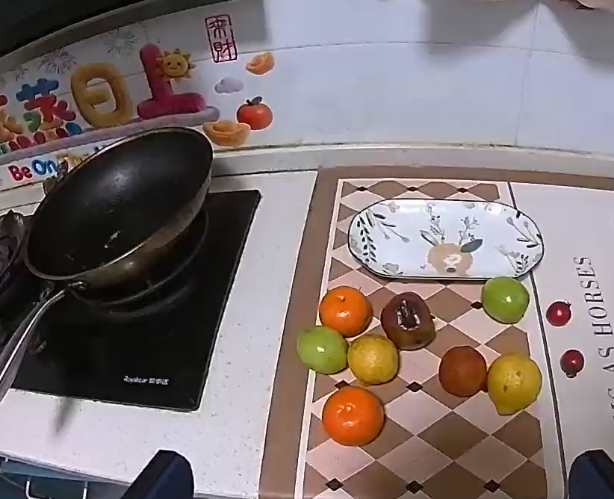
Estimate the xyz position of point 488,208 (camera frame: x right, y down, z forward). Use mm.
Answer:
(272, -68, 657)

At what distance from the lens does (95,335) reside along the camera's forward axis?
0.624m

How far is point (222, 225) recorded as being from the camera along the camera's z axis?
2.436 ft

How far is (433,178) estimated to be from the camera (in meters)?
0.758

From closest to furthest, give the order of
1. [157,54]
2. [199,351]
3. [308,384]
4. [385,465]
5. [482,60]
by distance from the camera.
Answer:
1. [385,465]
2. [308,384]
3. [199,351]
4. [482,60]
5. [157,54]

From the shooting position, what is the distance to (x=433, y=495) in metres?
0.403

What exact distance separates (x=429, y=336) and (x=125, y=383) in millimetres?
397

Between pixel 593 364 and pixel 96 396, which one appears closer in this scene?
pixel 593 364

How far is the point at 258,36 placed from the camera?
2.163 ft

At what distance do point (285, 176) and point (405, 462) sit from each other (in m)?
0.539

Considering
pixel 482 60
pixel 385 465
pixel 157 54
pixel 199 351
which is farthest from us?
pixel 157 54

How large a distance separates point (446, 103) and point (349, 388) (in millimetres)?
488

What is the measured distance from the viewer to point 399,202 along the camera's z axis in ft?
2.258

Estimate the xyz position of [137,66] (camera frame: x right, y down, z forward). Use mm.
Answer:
(-298, -321, 711)

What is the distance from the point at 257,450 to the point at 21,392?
15.94 inches

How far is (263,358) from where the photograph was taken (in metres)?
0.559

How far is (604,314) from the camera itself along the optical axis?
1.695 feet

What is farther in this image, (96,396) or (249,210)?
(249,210)

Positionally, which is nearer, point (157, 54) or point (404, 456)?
point (404, 456)

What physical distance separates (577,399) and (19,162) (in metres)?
1.132

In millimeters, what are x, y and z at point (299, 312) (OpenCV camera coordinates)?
(-11, 83, 600)

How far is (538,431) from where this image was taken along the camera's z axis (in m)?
0.428

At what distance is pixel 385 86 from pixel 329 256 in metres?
0.289
